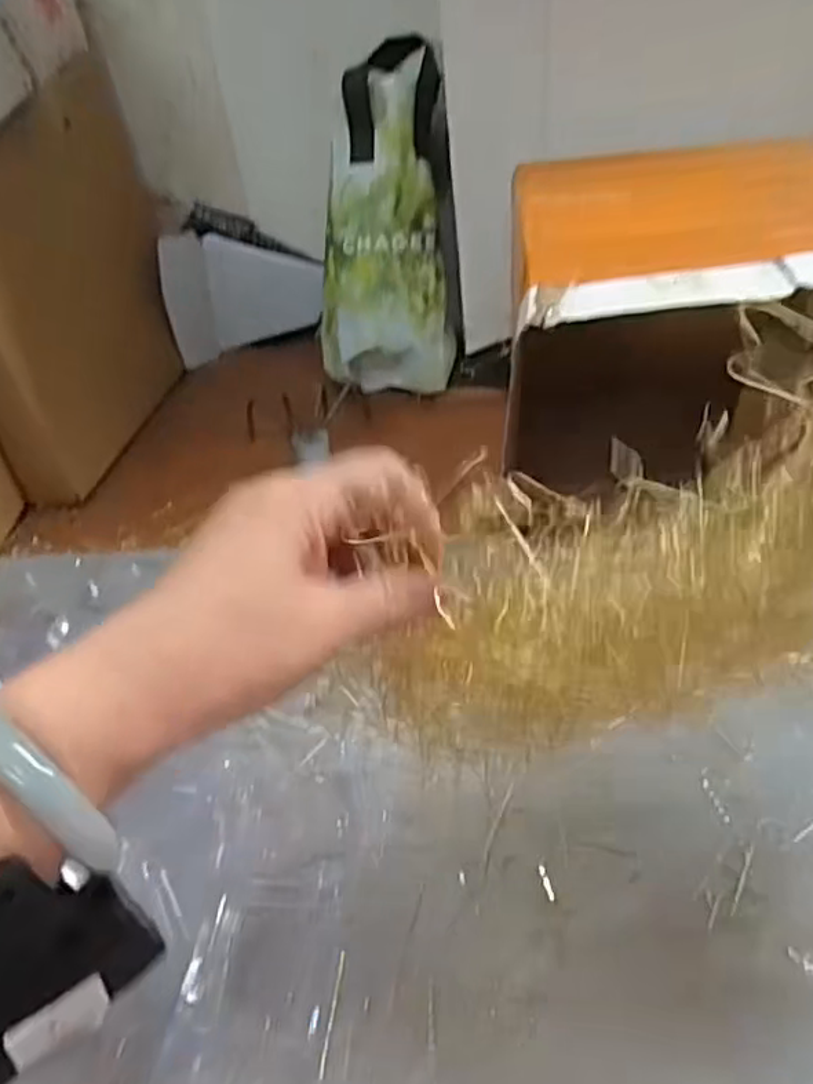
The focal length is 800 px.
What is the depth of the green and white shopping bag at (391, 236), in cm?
77.4
